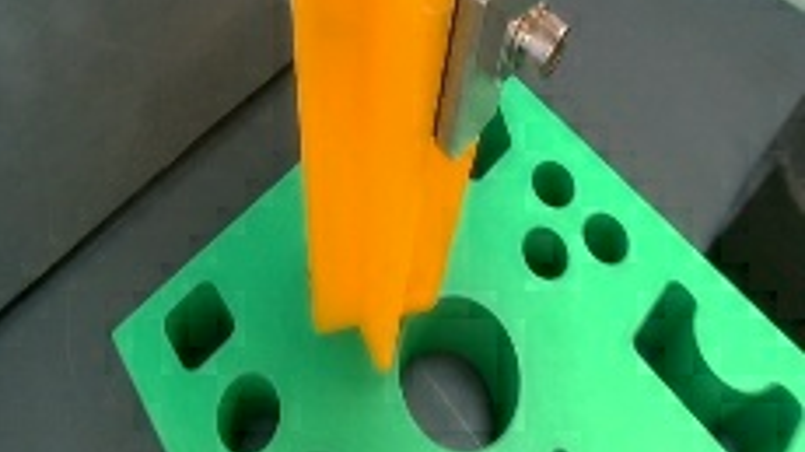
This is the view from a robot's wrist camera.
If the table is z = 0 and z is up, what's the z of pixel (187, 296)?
Around 4.9 centimeters
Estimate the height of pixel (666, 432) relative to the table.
Around 4.9 centimeters
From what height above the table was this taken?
Around 28.2 centimeters
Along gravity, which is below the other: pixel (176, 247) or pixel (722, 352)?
Pixel (176, 247)
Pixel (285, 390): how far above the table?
Around 4.9 centimeters
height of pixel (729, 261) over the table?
Around 1.6 centimeters
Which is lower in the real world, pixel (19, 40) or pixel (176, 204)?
Pixel (176, 204)
